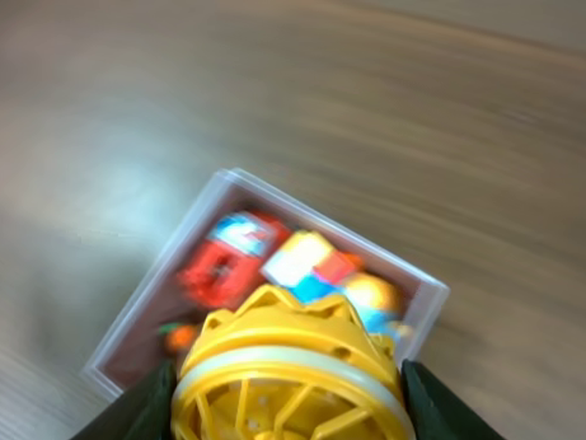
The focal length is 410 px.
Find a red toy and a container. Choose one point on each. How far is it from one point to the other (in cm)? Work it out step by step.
Red toy: pixel (220, 275), depth ~ 36.0 cm
Container: pixel (118, 356), depth ~ 36.1 cm
Offset in the image plane ~ 11.5 cm
Depth offset = 36.1 - 36.0 = 0.1 cm
Straight-line distance = sqrt(offset in the image plane**2 + depth offset**2) = sqrt(11.5**2 + 0.1**2) = 11.5 cm
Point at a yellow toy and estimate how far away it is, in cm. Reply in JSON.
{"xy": [289, 389], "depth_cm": 7.7}
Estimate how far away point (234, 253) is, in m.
0.363
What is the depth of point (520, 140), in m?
0.419
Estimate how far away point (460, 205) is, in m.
0.404
